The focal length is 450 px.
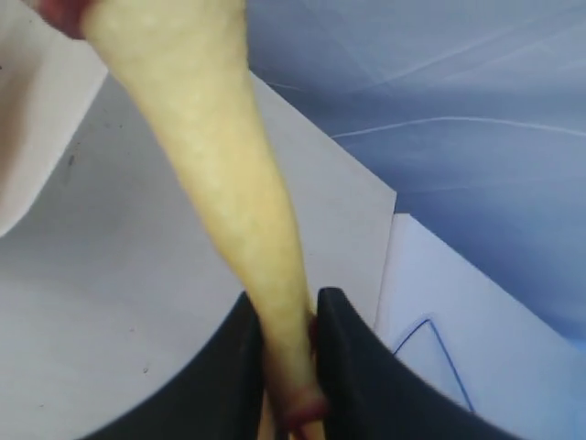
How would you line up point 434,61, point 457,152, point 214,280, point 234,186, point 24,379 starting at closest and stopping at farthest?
point 234,186, point 24,379, point 214,280, point 434,61, point 457,152

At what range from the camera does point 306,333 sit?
0.10 m

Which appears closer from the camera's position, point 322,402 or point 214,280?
point 322,402

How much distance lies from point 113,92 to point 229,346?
0.34 meters

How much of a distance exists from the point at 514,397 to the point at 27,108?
3.191ft

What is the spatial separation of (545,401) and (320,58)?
36.49 inches

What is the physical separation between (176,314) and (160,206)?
9.7 centimetres

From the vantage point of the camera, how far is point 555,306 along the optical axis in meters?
1.19

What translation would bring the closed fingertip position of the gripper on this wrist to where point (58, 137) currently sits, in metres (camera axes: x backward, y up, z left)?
(-0.092, 0.062, 0.109)

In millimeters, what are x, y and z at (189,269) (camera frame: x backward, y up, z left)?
(-416, -63, 95)

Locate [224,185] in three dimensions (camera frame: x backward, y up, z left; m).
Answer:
(-0.085, 0.003, 0.013)

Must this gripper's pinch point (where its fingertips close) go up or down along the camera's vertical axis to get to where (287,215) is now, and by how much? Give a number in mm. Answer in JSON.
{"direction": "up", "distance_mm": 29}

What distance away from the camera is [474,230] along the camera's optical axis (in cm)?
93.6

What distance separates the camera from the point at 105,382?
356 mm

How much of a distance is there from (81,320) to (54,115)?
18.4 cm

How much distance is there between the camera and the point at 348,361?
0.08 meters

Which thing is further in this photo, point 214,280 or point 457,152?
point 457,152

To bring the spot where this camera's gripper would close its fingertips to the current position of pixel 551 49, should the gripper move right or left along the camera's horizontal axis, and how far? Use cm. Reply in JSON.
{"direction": "right", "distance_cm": 27.7}

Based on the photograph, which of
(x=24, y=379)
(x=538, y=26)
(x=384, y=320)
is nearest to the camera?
(x=24, y=379)

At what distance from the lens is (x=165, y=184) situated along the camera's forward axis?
1.330ft

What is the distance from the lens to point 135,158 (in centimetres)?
38.7

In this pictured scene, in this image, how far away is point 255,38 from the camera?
0.61 metres

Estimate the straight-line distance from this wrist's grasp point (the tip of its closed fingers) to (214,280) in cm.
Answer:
32.6

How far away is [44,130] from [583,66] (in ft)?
1.73

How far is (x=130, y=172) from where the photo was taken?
384 millimetres

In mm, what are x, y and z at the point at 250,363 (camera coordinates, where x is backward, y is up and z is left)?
(-84, -30, 8)

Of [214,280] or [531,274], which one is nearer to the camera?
[214,280]
